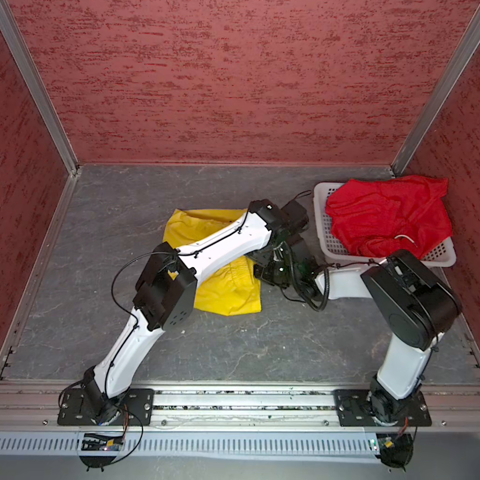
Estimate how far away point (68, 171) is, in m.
1.261
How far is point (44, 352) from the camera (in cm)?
82.7
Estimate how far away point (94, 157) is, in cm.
125.7
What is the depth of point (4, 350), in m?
0.878
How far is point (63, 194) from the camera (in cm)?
121.6
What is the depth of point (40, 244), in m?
1.070
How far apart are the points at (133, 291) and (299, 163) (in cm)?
74.4
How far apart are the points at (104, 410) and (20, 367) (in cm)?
30.3
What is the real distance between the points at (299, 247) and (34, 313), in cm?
70.2
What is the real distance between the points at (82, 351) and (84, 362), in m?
0.029
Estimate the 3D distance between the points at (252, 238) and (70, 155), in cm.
87.7
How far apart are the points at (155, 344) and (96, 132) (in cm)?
71.9
